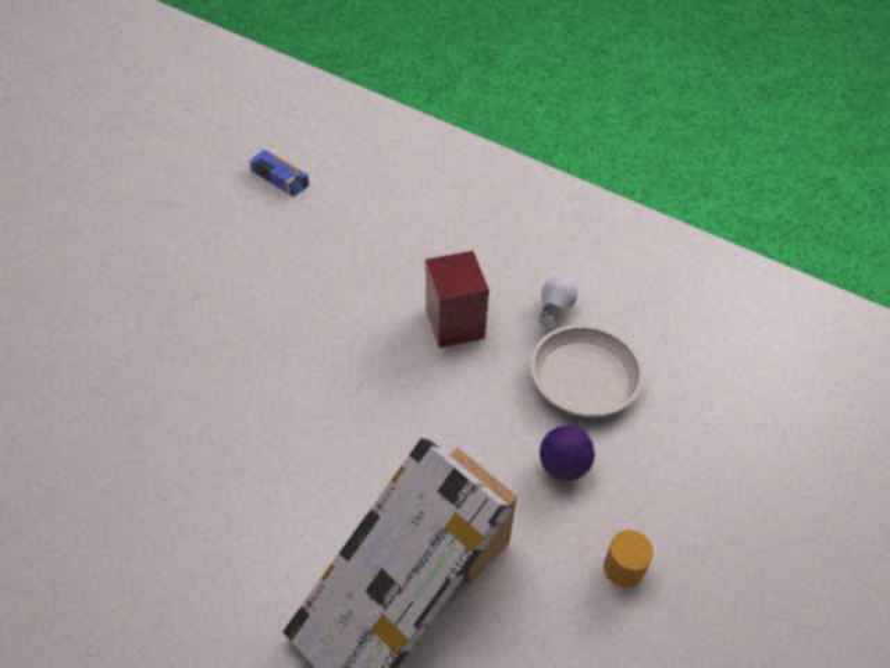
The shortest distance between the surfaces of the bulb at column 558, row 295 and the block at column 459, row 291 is 1.8 in.
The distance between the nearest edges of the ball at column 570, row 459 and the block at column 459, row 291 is 4.8 in.
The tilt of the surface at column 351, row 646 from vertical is 56°.
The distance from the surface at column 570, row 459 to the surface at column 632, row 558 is 3.3 in.
